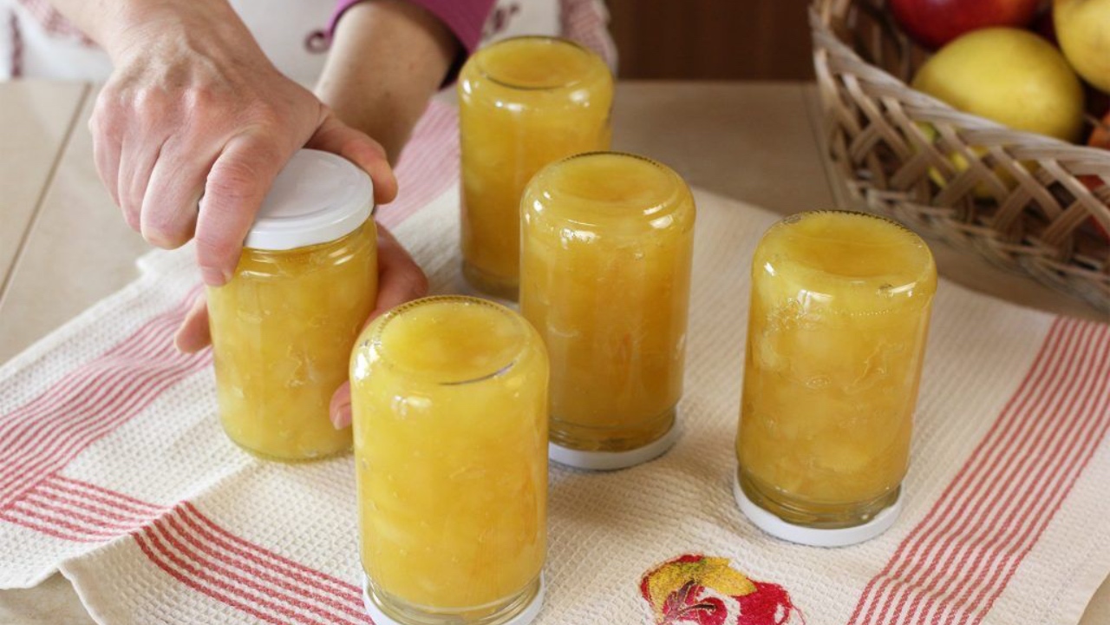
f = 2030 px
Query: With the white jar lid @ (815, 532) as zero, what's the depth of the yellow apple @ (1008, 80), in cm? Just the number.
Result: 13.8
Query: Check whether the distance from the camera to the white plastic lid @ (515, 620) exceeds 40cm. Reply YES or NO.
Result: YES
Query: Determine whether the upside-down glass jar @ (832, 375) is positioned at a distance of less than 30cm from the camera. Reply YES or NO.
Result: NO
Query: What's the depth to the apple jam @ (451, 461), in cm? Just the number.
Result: 72.7
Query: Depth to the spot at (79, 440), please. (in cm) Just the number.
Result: 86.4
